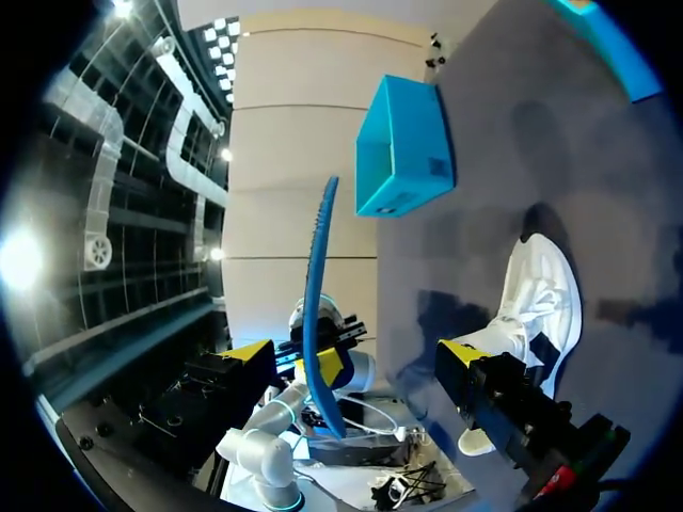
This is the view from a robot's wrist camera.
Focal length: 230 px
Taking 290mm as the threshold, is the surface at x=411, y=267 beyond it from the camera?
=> Yes
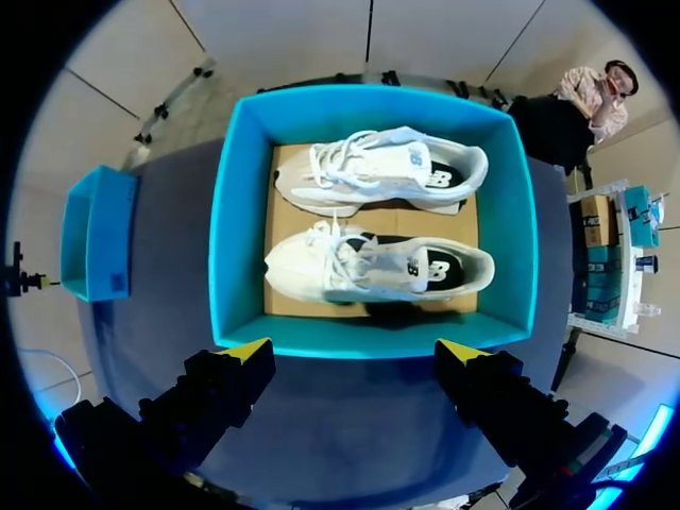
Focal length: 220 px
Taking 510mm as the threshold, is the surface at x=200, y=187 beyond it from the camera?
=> No
